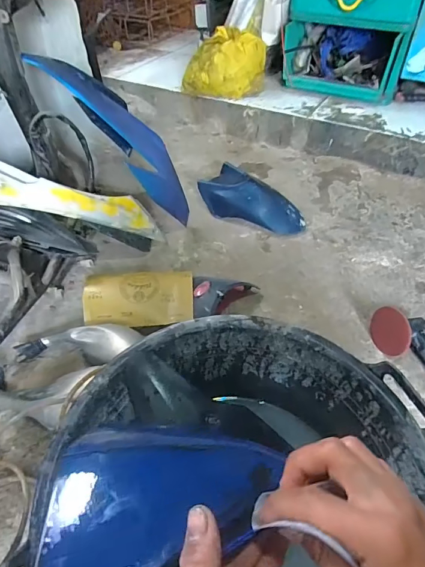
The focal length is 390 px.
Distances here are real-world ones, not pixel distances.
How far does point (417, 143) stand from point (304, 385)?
35.43 inches

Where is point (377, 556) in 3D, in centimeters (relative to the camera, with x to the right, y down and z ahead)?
(8.4, 13.9, 20.0)

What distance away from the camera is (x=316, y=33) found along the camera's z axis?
134.3cm

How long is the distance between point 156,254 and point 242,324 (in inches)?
18.07

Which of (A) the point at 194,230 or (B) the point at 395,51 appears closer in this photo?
(A) the point at 194,230

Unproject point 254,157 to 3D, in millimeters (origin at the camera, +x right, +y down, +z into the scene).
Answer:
(145, -436, 1358)

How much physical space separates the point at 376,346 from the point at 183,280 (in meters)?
0.423

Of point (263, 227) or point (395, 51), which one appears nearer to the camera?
point (263, 227)

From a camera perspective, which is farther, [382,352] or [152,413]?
[382,352]

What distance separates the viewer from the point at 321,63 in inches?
52.48

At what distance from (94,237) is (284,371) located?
2.116ft

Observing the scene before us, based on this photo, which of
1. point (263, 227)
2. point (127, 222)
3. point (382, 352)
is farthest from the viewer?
point (263, 227)

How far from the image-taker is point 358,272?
94.5 centimetres

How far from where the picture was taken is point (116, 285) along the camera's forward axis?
0.835 meters

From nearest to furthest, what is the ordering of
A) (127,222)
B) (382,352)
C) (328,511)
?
(328,511), (382,352), (127,222)

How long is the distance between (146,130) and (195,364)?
60.3 cm

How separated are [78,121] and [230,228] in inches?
23.46

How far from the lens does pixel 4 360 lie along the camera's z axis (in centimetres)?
79.4

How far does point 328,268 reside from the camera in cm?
96.1

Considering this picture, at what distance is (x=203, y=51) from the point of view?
1.370 m

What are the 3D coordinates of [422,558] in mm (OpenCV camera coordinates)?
(108, 141, 201)

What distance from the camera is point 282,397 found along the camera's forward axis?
0.639 m

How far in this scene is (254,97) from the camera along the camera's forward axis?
1.361 metres
